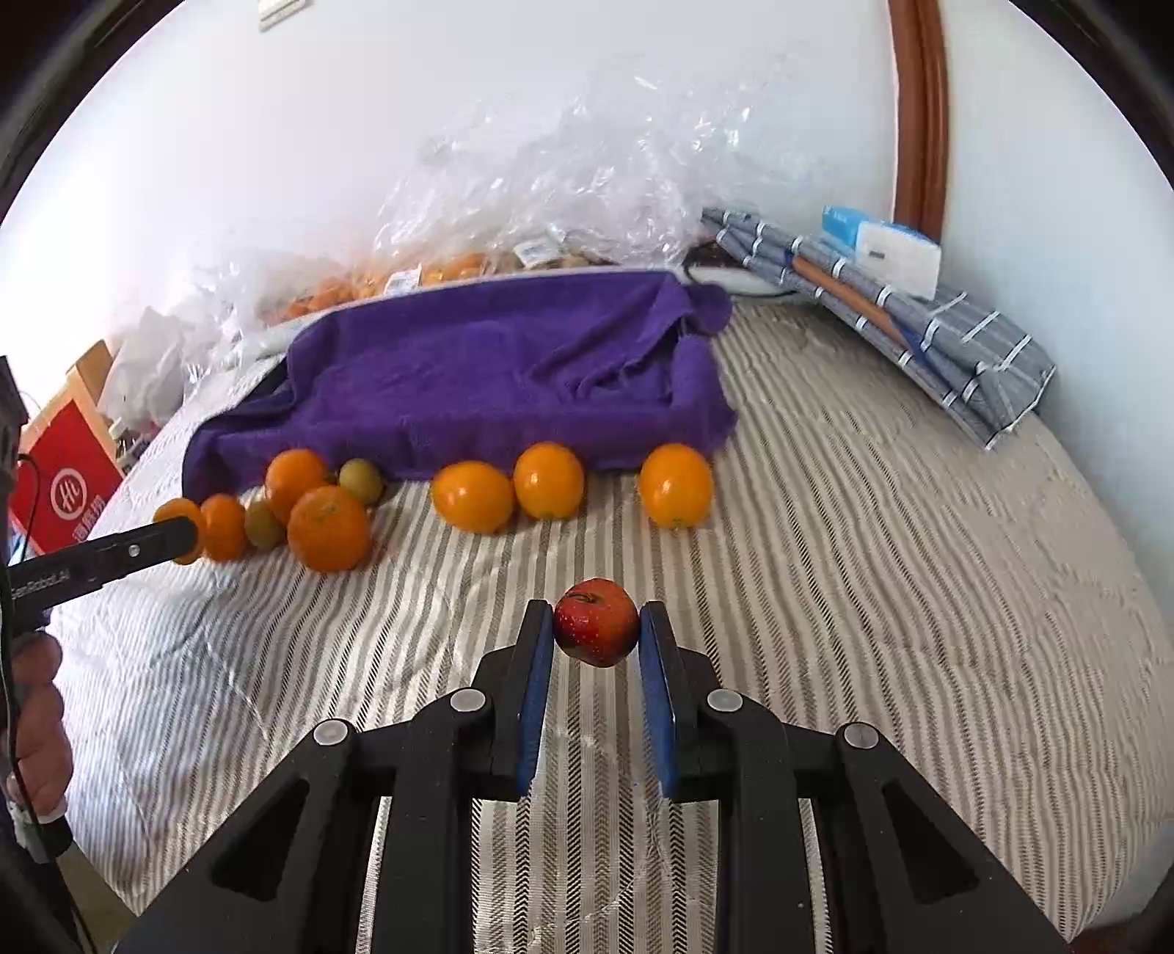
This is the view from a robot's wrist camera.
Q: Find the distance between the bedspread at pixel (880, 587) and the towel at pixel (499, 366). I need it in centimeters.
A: approximately 26.1 centimeters
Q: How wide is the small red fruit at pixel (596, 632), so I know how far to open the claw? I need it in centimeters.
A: approximately 2.2 centimeters
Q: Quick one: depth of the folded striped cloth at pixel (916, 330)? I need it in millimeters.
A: approximately 227 millimeters
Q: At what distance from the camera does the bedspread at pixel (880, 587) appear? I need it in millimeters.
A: approximately 159 millimeters
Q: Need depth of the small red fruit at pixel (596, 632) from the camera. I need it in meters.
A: approximately 0.105 meters
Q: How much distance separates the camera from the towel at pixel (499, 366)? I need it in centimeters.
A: approximately 29.4 centimeters
